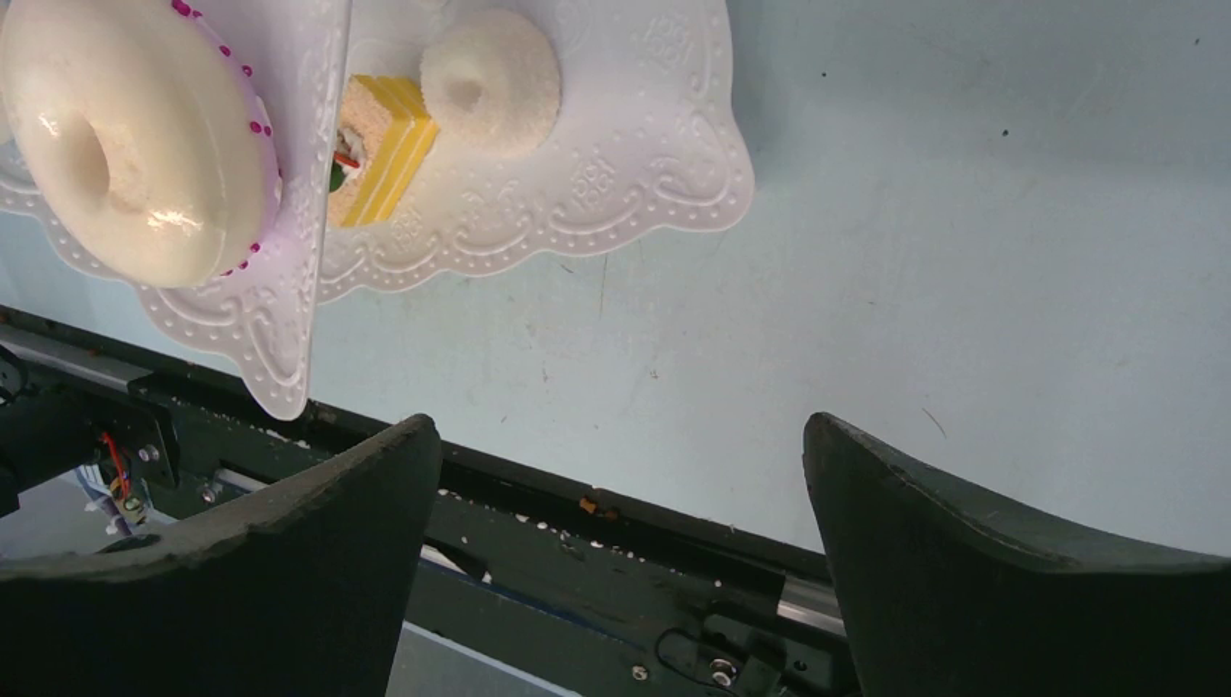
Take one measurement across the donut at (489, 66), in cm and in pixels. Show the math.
Actual size: about 5.4 cm
Edges: (423, 82), (559, 82)
Apparent size = 559 - 423 = 136 px
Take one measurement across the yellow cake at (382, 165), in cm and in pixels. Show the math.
Actual size: about 6.7 cm
Edges: (375, 222), (395, 77)
Apparent size = sqrt((395 - 375)^2 + (222 - 77)^2) = 146 px
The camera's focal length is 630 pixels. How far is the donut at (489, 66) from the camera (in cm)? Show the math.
Distance = focal length * actual size / apparent size = 630 * 5.4 / 136 = 25.0 cm
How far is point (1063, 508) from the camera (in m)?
0.24
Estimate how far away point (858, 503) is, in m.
0.11
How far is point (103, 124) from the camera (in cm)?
13.0
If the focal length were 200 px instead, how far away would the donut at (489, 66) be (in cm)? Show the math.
Distance = focal length * actual size / apparent size = 200 * 5.4 / 136 = 7.9 cm
